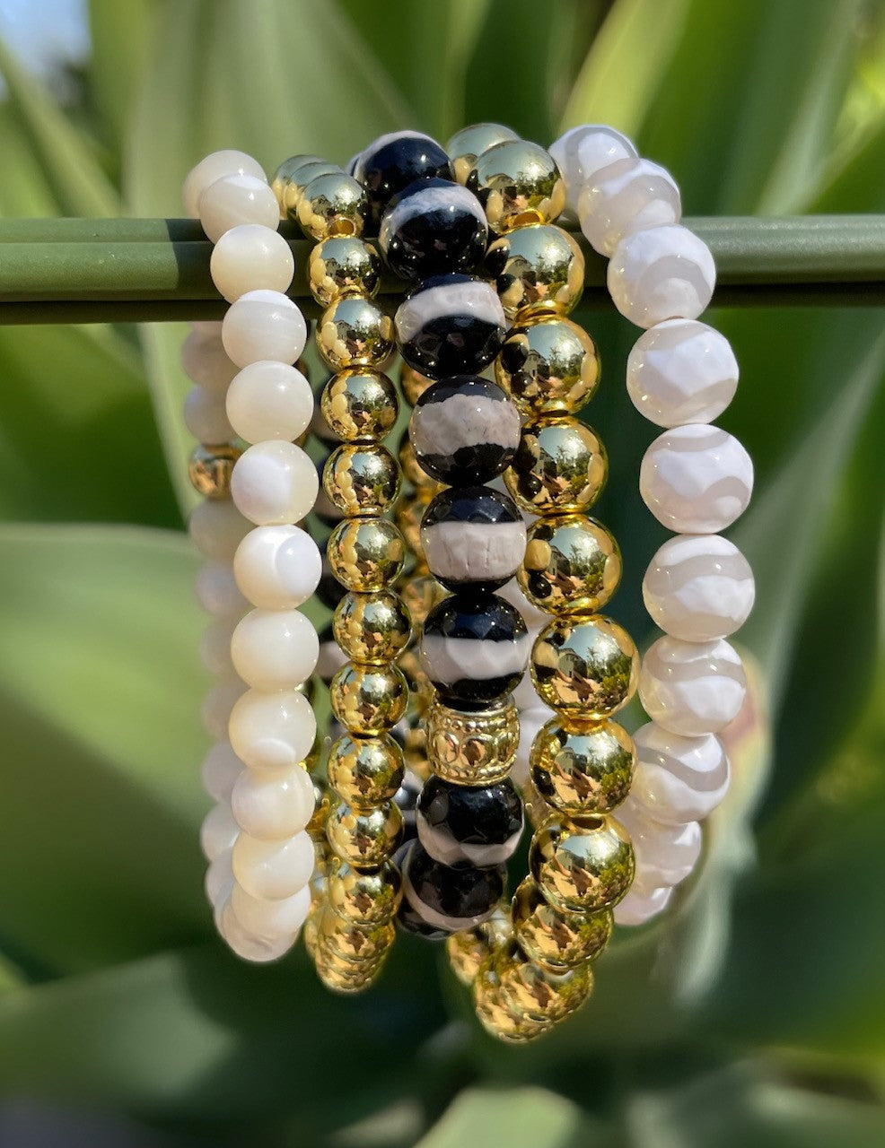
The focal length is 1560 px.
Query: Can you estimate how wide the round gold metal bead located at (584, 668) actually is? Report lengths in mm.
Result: The round gold metal bead located at (584, 668): about 10 mm.
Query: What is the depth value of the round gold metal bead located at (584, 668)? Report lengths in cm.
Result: Roughly 14.1 cm.
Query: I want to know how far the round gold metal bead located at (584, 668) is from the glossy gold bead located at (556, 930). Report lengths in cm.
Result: The distance is about 2.5 cm.
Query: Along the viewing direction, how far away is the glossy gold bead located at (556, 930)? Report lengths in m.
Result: 0.146 m or so.
